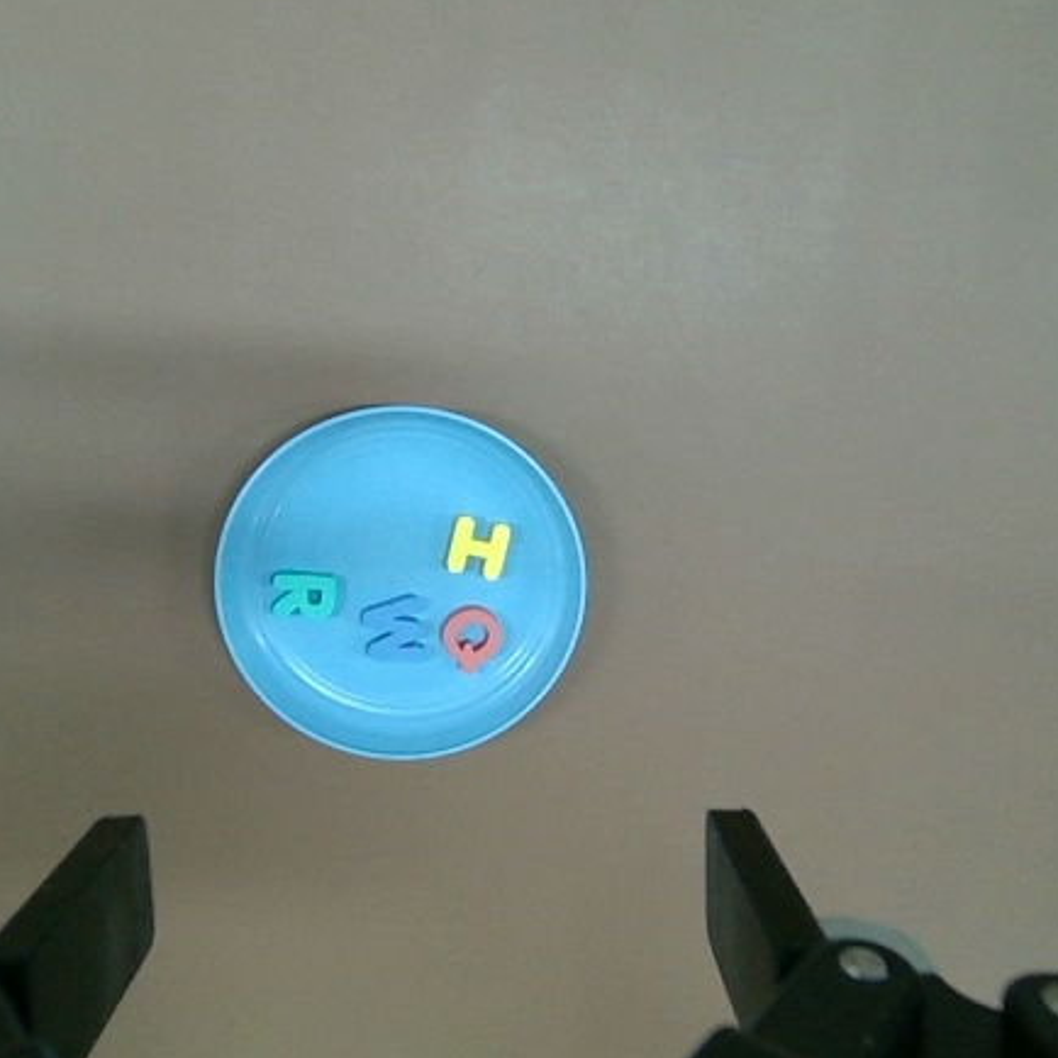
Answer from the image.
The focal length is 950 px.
the blue plate seen at (398, 557) physical width: 19.7 centimetres
sensor-to-blue plate seen at (398, 557) distance: 51.9 centimetres
